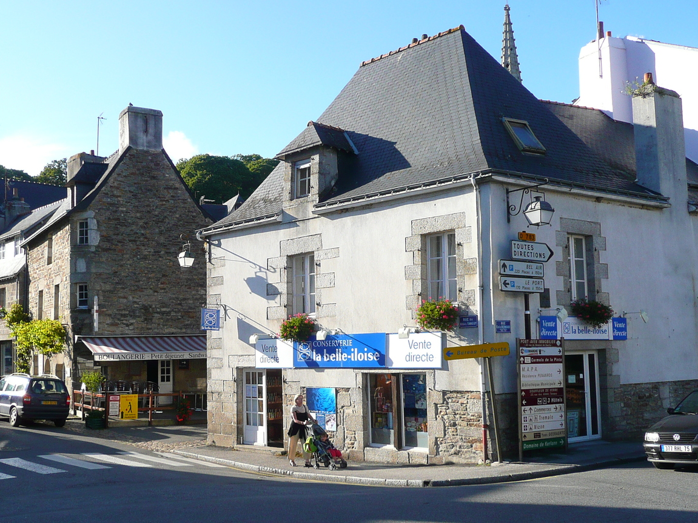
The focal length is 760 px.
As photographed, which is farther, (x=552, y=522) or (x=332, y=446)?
(x=332, y=446)

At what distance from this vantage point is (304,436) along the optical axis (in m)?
14.5

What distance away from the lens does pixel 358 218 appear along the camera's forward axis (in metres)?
15.4

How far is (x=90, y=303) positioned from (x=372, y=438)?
14904 millimetres

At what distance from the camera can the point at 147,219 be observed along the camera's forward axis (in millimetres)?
27828

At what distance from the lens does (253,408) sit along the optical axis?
17739mm

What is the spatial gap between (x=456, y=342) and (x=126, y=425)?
1302 centimetres

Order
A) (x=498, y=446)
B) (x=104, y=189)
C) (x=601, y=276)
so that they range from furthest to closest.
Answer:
1. (x=104, y=189)
2. (x=601, y=276)
3. (x=498, y=446)

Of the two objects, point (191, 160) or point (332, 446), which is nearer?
point (332, 446)

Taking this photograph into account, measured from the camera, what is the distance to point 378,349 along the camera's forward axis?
1472 centimetres

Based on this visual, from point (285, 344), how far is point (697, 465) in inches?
322

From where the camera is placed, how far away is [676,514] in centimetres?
847

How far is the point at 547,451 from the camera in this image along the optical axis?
45.0ft

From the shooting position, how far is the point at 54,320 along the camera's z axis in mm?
27061

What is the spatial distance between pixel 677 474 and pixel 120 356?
17.5 meters

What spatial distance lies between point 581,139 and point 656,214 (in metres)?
2.29

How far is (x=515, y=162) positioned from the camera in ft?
47.1

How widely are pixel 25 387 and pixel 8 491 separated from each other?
435 inches

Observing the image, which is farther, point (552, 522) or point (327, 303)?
point (327, 303)

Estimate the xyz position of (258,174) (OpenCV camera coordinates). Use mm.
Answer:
(-6405, -6089, 53345)

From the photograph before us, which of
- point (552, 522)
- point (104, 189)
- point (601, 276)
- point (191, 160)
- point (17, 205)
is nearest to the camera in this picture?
point (552, 522)

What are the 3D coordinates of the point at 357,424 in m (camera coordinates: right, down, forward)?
(0.16, 3.24, 15.10)

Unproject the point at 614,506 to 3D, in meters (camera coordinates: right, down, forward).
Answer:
(3.06, 2.84, 8.97)
